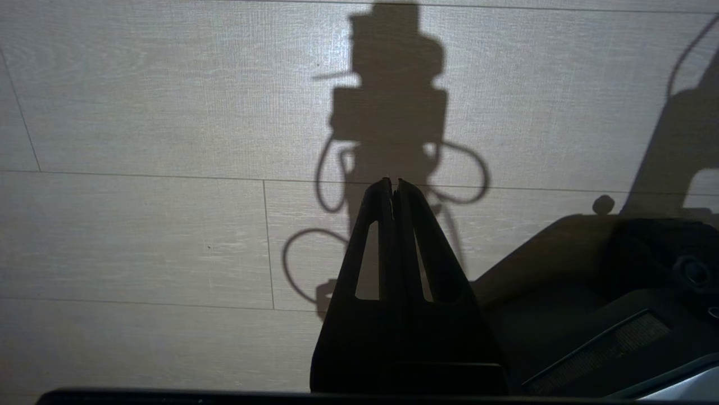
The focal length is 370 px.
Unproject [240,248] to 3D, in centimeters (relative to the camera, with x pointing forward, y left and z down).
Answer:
(48.8, 16.0, 5.5)

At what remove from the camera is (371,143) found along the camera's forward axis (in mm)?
430

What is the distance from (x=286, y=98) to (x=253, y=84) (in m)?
0.040

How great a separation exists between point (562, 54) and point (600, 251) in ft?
0.845

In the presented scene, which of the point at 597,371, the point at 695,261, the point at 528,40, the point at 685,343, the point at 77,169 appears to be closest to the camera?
the point at 685,343

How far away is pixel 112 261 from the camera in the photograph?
1.663ft

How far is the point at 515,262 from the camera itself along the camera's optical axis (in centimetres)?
48.3

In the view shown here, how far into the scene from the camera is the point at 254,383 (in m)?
0.582

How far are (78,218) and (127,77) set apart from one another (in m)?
0.210

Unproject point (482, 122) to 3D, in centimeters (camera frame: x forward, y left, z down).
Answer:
(41.7, -14.0, -9.8)

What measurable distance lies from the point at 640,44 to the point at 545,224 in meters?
0.218

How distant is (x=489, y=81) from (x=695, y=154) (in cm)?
26.4

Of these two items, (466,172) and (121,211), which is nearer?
(466,172)

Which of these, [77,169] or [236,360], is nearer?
[77,169]

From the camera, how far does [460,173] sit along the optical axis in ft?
1.446

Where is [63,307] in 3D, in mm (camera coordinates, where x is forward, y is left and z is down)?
(543, 447, 151)

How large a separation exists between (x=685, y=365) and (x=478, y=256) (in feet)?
0.826

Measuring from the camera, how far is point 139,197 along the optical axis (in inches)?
18.38

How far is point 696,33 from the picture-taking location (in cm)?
37.7

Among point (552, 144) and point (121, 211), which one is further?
point (121, 211)

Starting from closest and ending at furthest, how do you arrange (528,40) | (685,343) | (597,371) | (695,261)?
(685,343) → (597,371) → (695,261) → (528,40)

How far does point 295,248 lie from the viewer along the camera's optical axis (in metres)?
0.484

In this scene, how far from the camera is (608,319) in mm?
302
